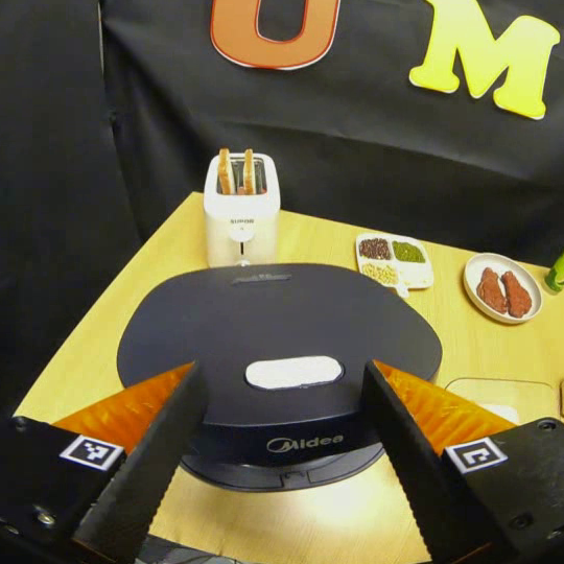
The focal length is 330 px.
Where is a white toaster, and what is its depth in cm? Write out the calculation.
Pixel: (241, 215)
Endpoints: (205, 209), (279, 209)
Apparent size = 279 - 205 = 74 px
Real size ≈ 10.9 cm
Distance = focal length · real size / apparent size = 330 · 10.9 / 74 = 48.6 cm
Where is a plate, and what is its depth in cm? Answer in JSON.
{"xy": [488, 259], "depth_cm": 64.2}
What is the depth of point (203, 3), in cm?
52.2
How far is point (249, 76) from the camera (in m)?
0.619
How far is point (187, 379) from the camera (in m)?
0.119
